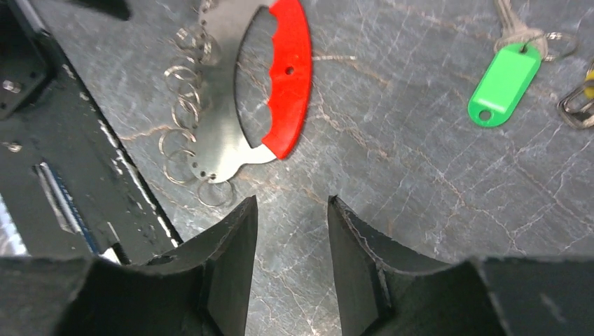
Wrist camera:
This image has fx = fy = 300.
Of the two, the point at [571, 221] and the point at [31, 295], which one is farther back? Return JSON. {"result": "point at [571, 221]"}
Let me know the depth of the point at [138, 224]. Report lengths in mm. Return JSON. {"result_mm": 223}
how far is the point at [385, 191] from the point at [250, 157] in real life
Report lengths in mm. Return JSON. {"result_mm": 90}
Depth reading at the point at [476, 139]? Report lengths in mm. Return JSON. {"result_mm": 171}
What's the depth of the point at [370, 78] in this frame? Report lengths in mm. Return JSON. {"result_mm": 191}
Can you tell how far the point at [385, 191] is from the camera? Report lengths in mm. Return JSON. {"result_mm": 180}
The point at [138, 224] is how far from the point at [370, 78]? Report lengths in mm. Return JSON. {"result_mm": 194}
